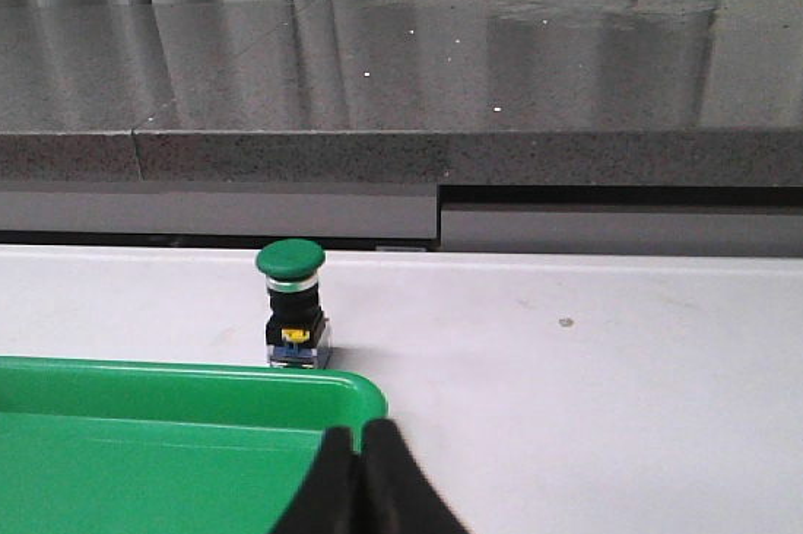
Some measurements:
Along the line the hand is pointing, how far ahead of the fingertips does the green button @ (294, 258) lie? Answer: Along where the gripper points, the separation between its tips and the green button @ (294, 258) is 0.269 m.
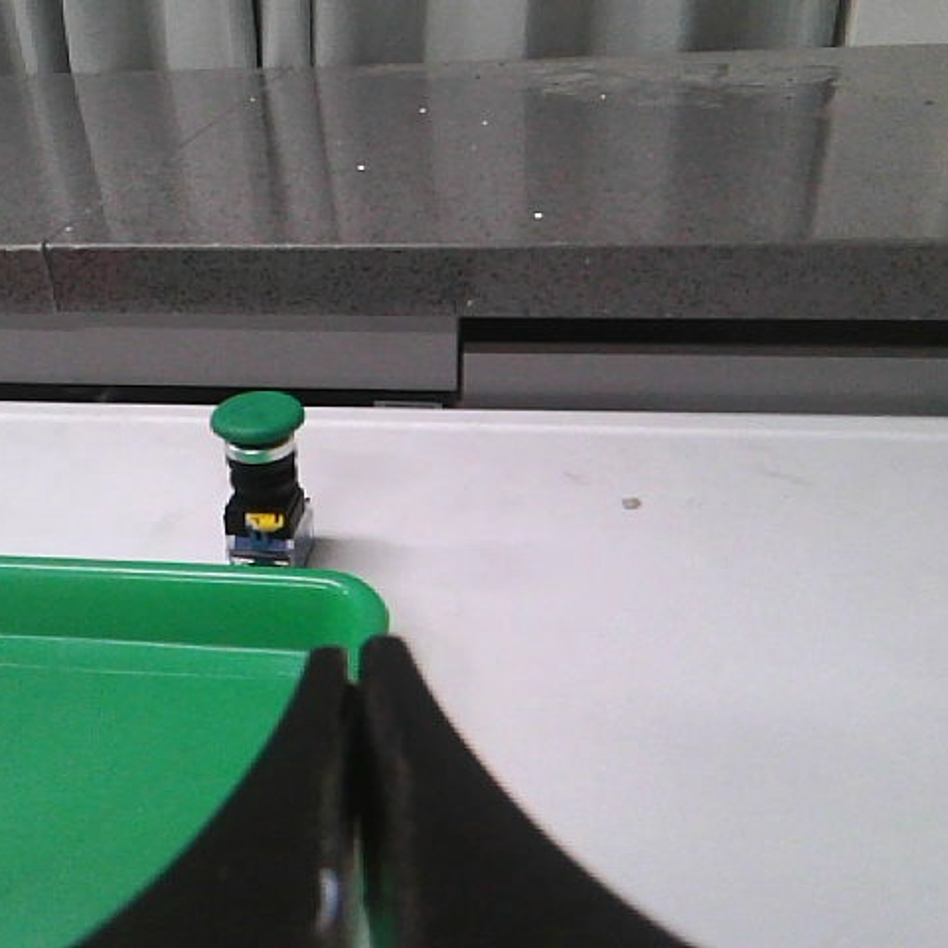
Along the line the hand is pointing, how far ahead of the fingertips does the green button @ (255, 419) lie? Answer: Along where the gripper points, the separation between its tips and the green button @ (255, 419) is 0.269 m.
